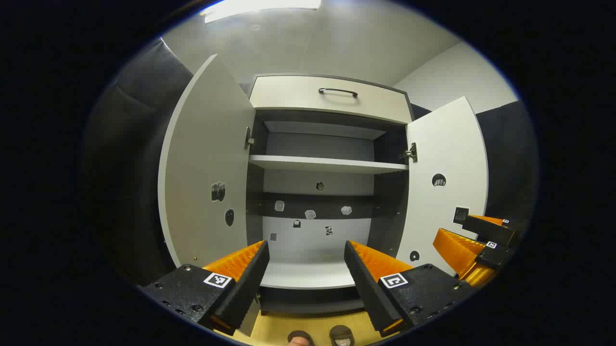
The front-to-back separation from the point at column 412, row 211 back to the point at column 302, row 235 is 271 millimeters.
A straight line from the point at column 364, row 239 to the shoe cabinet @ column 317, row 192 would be 346 millimeters long.
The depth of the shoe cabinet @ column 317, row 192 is 637 millimeters.
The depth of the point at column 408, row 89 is 1425 millimeters.
